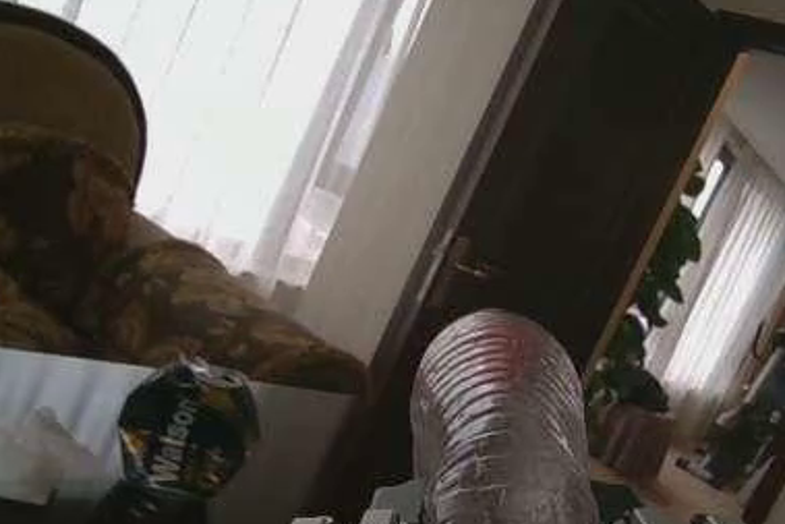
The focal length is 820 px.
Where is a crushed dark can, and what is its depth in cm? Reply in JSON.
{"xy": [189, 425], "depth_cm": 59.5}
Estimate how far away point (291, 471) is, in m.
0.762
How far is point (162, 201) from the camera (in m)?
2.764
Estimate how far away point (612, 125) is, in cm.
260.0
